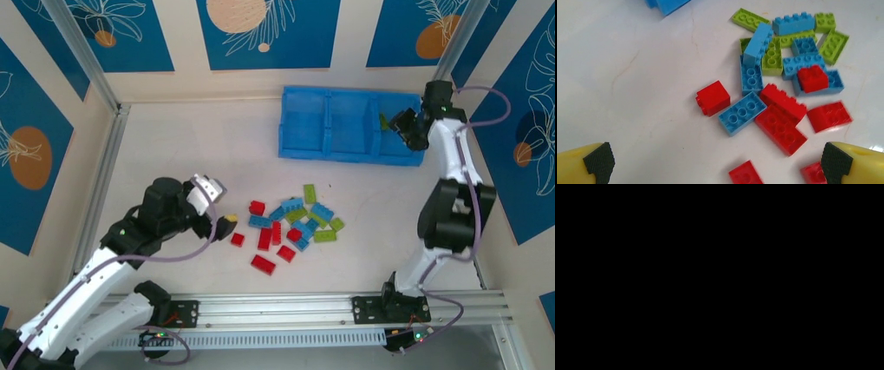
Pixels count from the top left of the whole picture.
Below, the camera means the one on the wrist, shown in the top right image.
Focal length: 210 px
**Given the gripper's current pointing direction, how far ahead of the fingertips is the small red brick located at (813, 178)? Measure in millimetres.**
About 101 millimetres.

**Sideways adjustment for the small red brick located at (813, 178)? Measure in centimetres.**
Right 11.8 centimetres.

